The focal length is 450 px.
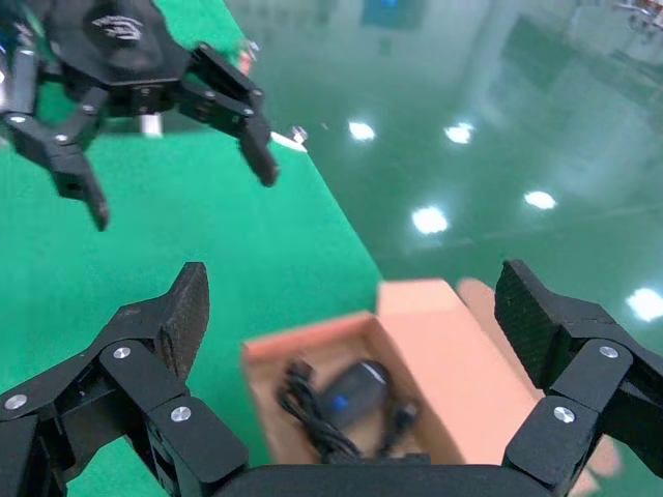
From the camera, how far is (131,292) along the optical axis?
53.3 cm

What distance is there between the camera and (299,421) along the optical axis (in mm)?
449

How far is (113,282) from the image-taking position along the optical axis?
537mm

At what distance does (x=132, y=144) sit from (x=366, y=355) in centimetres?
51.7

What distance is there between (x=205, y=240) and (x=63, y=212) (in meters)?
0.191

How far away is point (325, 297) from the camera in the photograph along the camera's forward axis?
1.953 feet

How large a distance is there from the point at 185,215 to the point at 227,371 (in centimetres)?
26.1

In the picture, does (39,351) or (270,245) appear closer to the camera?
(39,351)

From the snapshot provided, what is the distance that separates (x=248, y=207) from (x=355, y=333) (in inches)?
10.80

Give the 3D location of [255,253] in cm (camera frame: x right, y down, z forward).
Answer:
(-10.6, 0.7, 62.6)

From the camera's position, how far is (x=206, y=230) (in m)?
0.636

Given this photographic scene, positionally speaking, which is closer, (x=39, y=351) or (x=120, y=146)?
(x=39, y=351)

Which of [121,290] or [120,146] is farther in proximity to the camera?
[120,146]

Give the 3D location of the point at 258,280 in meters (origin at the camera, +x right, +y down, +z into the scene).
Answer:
(-0.096, 0.042, 0.592)

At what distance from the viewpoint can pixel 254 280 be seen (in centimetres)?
59.1

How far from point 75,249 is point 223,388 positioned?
271 millimetres

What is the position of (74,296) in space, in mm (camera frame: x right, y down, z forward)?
(-295, 55, 510)

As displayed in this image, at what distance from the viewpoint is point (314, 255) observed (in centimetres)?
64.9

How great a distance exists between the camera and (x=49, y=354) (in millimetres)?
452

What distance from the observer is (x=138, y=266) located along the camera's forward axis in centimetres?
56.2

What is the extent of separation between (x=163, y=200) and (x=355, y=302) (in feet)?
1.048
